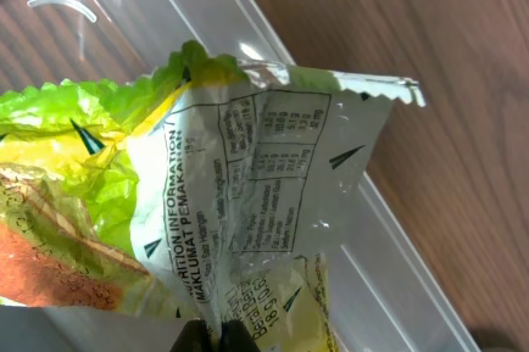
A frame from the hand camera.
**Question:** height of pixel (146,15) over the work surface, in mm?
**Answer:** 0 mm

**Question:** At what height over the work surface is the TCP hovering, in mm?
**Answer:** 112 mm

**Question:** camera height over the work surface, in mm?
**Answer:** 204 mm

